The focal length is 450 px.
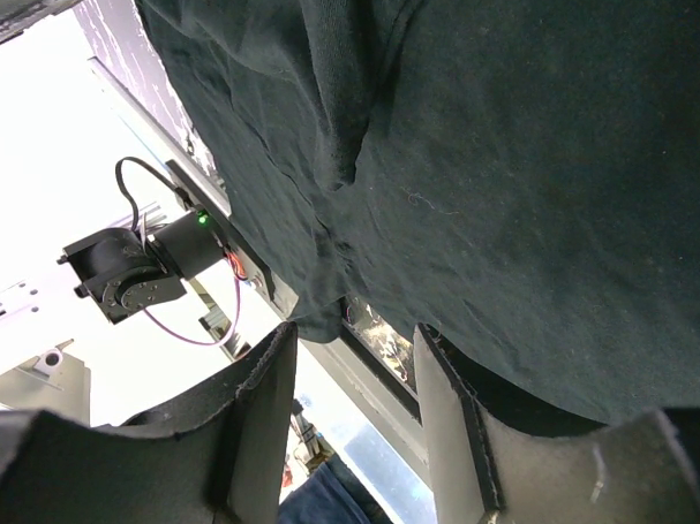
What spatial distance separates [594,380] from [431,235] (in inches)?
3.28

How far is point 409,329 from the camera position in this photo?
263 millimetres

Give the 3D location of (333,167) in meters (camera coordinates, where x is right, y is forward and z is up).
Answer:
(-0.006, 0.170, 0.035)

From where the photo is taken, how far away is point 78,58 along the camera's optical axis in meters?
0.588

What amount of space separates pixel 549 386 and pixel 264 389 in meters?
0.138

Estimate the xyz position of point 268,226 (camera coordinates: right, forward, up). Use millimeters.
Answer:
(-67, 373, 29)

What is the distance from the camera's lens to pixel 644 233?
0.375ft

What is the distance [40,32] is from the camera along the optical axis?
21.33 inches

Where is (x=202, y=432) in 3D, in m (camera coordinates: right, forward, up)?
(-0.020, 0.062, -0.024)

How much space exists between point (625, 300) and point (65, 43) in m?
0.675

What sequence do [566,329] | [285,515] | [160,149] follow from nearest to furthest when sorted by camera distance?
[566,329] < [160,149] < [285,515]

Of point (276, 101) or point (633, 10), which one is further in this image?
point (276, 101)

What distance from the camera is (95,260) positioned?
0.431 metres

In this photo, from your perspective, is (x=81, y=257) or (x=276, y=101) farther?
(x=81, y=257)

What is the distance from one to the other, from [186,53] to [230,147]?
0.222 ft

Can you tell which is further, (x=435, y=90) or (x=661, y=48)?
(x=435, y=90)

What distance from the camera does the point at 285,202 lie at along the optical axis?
1.012 feet

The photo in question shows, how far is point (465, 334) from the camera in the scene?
0.218 metres

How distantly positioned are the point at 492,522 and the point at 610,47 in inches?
3.84

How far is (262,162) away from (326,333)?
0.460 ft

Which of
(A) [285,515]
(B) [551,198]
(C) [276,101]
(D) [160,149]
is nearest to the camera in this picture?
(B) [551,198]

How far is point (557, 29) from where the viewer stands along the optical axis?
0.339ft

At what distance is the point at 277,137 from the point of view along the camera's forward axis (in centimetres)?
25.4
